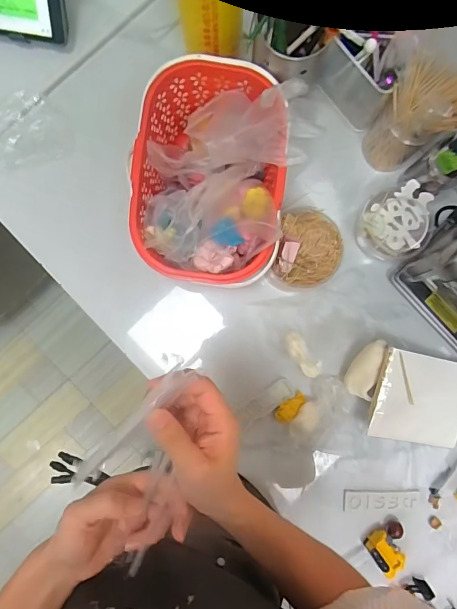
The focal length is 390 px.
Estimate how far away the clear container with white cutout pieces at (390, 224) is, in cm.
63.9
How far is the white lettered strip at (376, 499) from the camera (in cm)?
66.7
